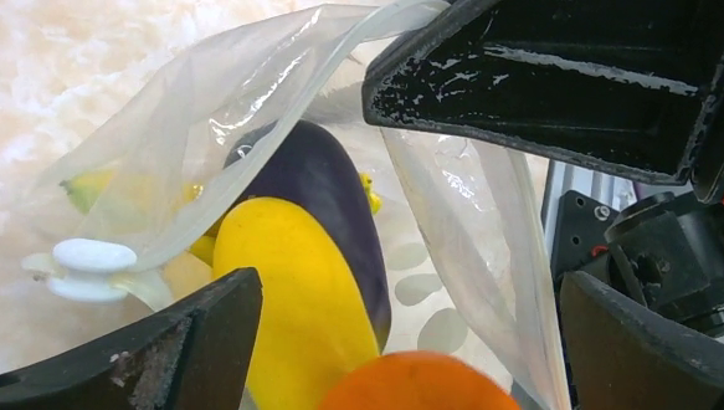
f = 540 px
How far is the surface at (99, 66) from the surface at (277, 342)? About 28 cm.
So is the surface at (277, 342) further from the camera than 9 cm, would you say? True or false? True
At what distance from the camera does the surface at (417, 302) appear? That's 38 cm.
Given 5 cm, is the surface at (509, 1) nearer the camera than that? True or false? False
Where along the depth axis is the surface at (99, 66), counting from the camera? About 39 cm.
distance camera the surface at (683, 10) Around 11 cm.
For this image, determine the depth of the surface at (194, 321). I'd estimate 11 cm.
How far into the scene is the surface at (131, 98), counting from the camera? It's 38 cm away.
